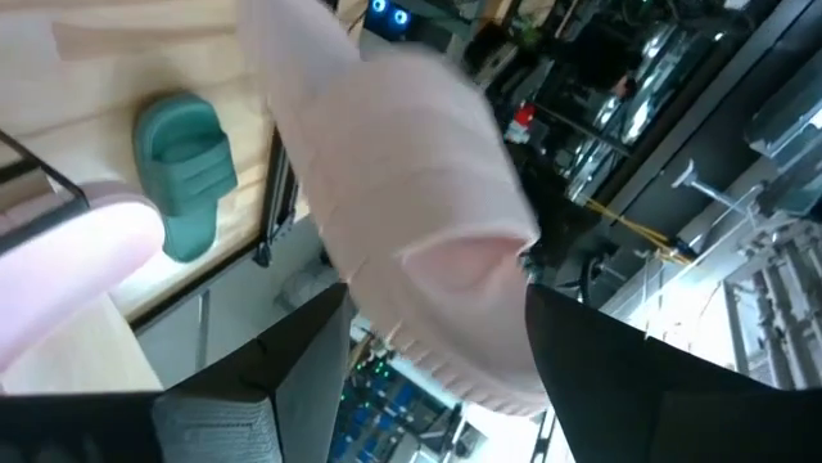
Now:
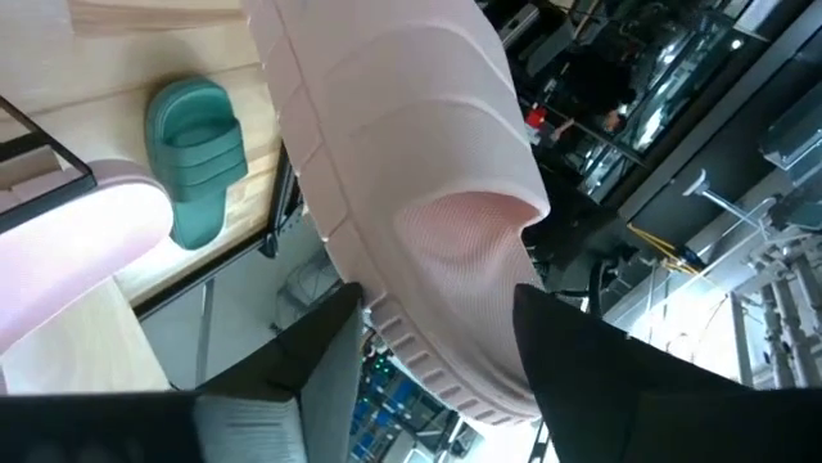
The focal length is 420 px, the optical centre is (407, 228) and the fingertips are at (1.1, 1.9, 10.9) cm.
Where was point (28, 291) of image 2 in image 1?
[26, 310]
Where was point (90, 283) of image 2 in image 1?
[85, 301]
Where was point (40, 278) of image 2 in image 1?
[37, 298]
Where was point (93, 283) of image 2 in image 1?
[87, 301]
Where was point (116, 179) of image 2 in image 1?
[107, 199]
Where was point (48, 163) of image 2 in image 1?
[39, 186]
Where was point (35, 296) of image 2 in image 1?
[32, 315]
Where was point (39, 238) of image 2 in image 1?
[35, 259]
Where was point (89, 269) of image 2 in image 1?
[83, 287]
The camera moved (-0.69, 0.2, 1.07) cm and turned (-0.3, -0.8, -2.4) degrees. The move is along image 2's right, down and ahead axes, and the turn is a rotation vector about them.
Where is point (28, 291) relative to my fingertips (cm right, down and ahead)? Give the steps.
Match in image 1: (26, 310)
Lens distortion: small
Without the rotation = (26, 310) rotated by (0.3, 0.8, 2.4) degrees = (34, 291)
Shift in x = 34 − 28 = 6 px, too small to triangulate
Depth by eye ≈ 23.7 cm
Right of the camera ≈ -21.7 cm
Down from the camera ≈ 3.6 cm
From the fingertips = (right, down, depth) − fingertips = (-21.7, 3.6, 23.7) − (1.1, 1.9, 10.9) = (-22.8, 1.7, 12.8) cm
Is that point where the fingertips would close? no
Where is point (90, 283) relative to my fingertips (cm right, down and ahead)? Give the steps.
Match in image 1: (85, 301)
Lens distortion: small
Without the rotation = (85, 301) rotated by (0.3, 0.8, 2.4) degrees = (92, 285)
Shift in x = 92 − 90 = 2 px, too small to triangulate
Depth by eye ≈ 26.7 cm
Right of the camera ≈ -20.4 cm
Down from the camera ≈ 3.5 cm
From the fingertips = (right, down, depth) − fingertips = (-20.4, 3.5, 26.7) − (1.1, 1.9, 10.9) = (-21.5, 1.6, 15.8) cm
Is that point where the fingertips would close? no
